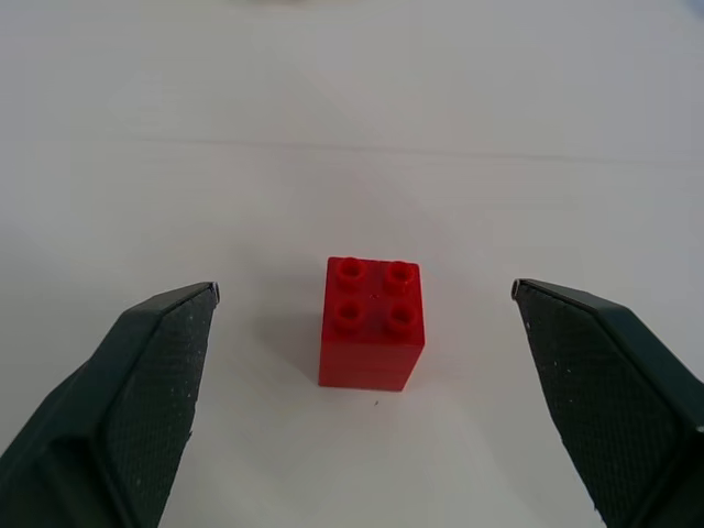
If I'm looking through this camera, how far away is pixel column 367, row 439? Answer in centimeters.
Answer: 14.2cm or so.
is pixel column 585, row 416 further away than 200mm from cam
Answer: Nope
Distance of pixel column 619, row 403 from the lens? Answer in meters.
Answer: The depth is 0.065m.
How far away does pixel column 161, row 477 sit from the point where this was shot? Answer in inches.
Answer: It's 2.8in away.
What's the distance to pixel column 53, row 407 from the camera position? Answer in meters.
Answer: Pixel column 53, row 407 sits about 0.058m away.
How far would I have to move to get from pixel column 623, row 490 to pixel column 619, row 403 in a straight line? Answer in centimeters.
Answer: Just about 1.3cm.
